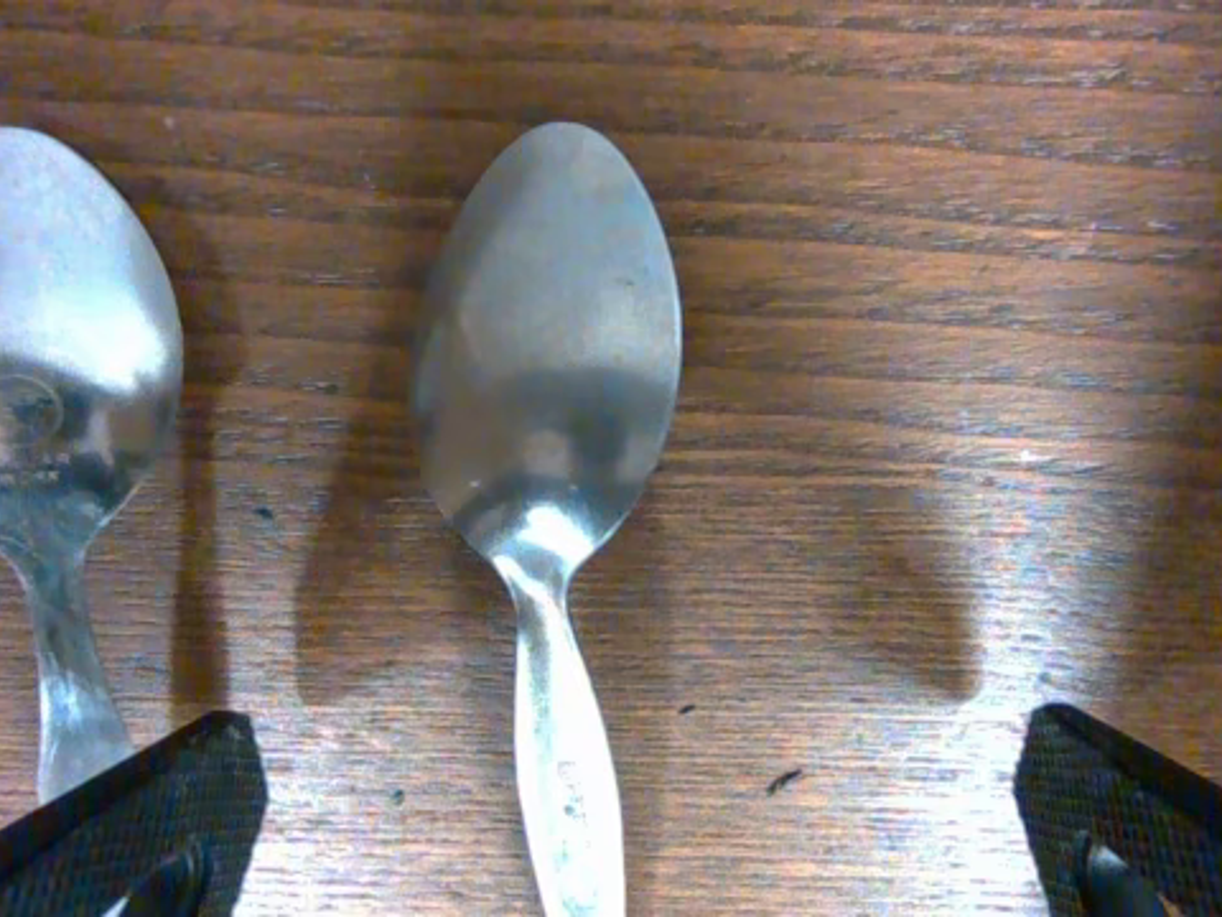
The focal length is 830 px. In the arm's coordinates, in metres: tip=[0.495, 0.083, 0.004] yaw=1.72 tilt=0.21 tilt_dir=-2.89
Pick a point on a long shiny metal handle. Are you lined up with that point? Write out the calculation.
Long shiny metal handle: at (561, 750)
Going straight down, the gripper lands at: (641, 710)
Offset right in the picture ≈ -0.008 m
Offset up in the picture ≈ 0.001 m
Picture right, in the arm's axes = (cos(yaw), sin(yaw)) = (cos(1.72), sin(1.72)) = (-0.149, 0.989)
Picture up, in the arm's axes = (-sin(yaw), cos(yaw)) = (-0.989, -0.149)
Move = offset right · picture right + offset up · picture up = -0.008 · (-0.149, 0.989) + 0.001 · (-0.989, -0.149) = (0.000, -0.008) m
Target = tip + move = (0.495, 0.083) + (0.000, -0.008) = (0.495, 0.075) m
Length of the move = √(0.000² + (-0.008)²) = 0.008 m
Lined up (within 0.02 m)? 0.008 < 0.02, so yes
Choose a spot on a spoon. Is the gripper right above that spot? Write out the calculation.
Spoon: at (8, 317)
Going straight down, the gripper lands at: (641, 710)
Offset right in the picture ≈ -0.060 m
Offset up in the picture ≈ 0.050 m
Picture right, in the arm's axes = (cos(yaw), sin(yaw)) = (cos(1.72), sin(1.72)) = (-0.149, 0.989)
Picture up, in the arm's axes = (-sin(yaw), cos(yaw)) = (-0.989, -0.149)
Move = offset right · picture right + offset up · picture up = -0.060 · (-0.149, 0.989) + 0.050 · (-0.989, -0.149) = (-0.041, -0.067) m
Target = tip + move = (0.495, 0.083) + (-0.041, -0.067) = (0.454, 0.016) m
Length of the move = √((-0.041)² + (-0.067)²) = 0.079 m
Lined up (within 0.02 m)? 0.079 ≥ 0.02, so no
